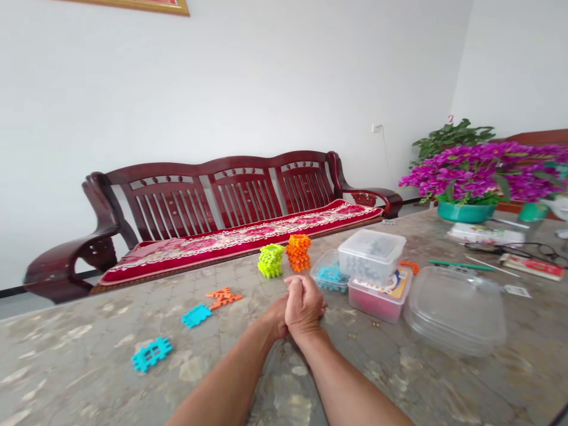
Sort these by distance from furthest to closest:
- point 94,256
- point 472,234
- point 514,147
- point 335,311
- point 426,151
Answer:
point 426,151 > point 94,256 > point 472,234 > point 514,147 > point 335,311

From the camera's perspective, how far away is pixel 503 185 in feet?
1.701

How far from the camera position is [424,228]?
0.737 meters

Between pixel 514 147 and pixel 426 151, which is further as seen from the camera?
pixel 426 151

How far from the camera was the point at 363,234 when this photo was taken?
423 millimetres

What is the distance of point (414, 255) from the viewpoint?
0.572 meters

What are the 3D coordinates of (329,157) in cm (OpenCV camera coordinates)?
(38.4, -61.3, 153.9)

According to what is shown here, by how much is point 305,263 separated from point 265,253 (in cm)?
13.0

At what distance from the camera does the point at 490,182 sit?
1.787ft

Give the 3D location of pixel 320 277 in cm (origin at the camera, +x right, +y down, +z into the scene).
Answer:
(9.1, 20.8, 45.9)

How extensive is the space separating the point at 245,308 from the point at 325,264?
242 millimetres

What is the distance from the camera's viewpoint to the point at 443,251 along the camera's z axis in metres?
0.574

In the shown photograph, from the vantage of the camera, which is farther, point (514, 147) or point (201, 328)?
point (514, 147)

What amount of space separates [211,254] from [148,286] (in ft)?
1.235

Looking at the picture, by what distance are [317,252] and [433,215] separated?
25.28 inches

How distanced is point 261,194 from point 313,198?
429 mm

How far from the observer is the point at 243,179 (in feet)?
4.594

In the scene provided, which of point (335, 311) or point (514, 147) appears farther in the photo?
point (514, 147)

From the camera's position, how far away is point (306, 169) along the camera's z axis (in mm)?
1535

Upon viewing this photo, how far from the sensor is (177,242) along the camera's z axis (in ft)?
4.020

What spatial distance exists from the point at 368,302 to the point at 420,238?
17.83 inches

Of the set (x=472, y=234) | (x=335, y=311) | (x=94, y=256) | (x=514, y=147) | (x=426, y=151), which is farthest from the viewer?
(x=426, y=151)

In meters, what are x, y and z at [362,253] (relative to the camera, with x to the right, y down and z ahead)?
(0.148, 0.100, 0.350)
